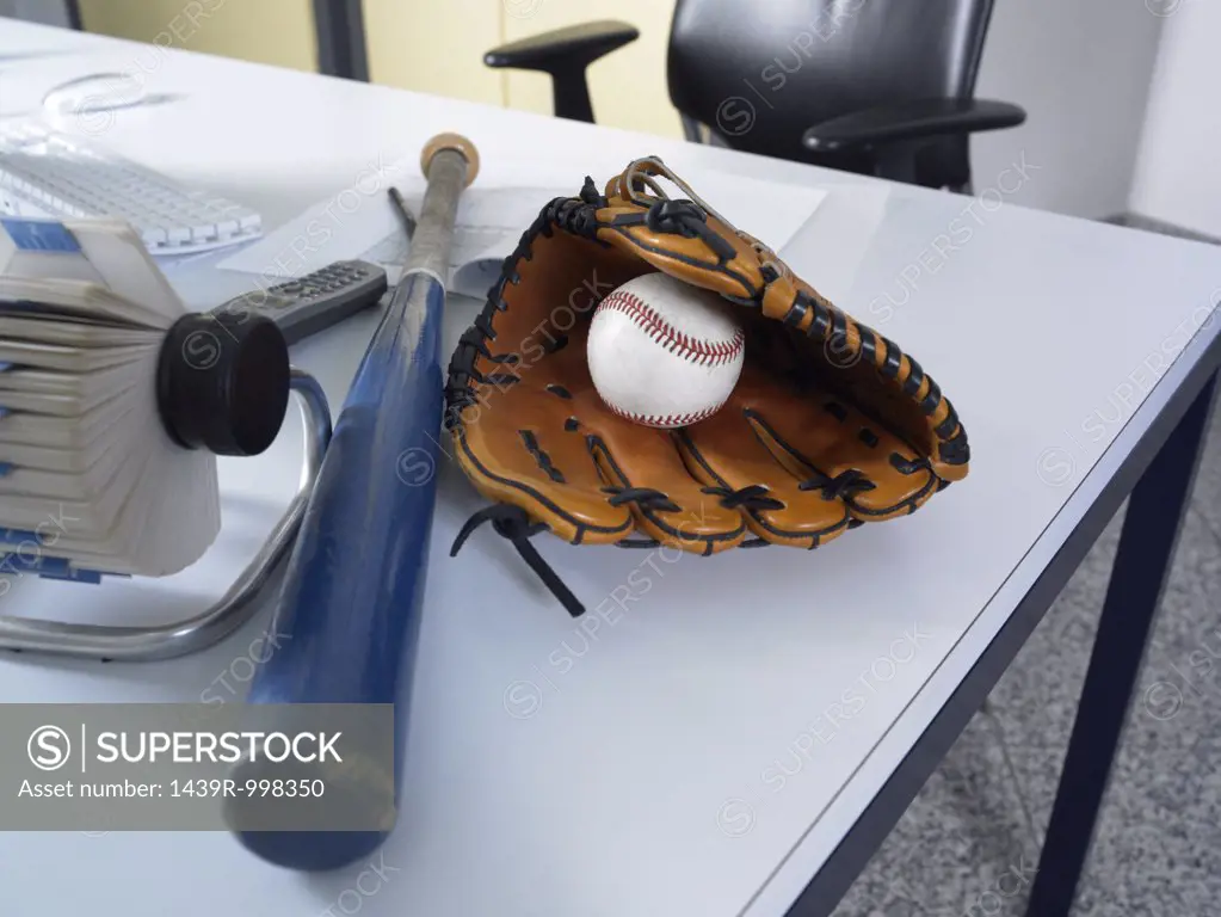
Which is the more distant of the black remote control and the baseball at <665, 352>?

black remote control

Can you tell how far the baseball glove at <717, 469> is from the camera? Report lengths in centimeters.

71.2

So how far is the surface at <679, 519> from the baseball glove at <717, 469>? Report lengths in centimeters.

6.7

What's the camera depth reading for the surface at <820, 694>? Report lengths in centimeters.

62.0

